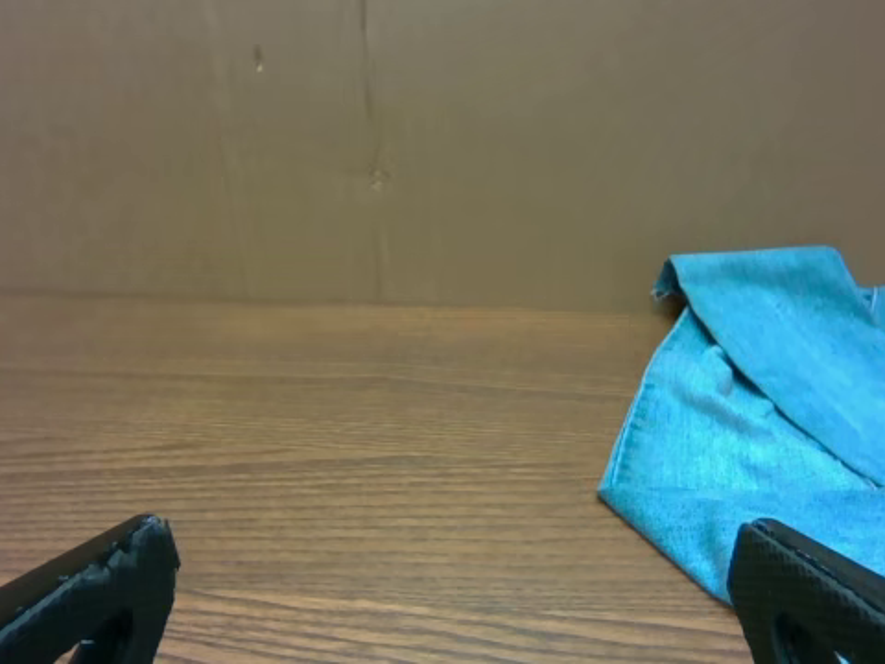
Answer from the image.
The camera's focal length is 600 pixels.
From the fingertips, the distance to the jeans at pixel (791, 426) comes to forty-two centimetres.
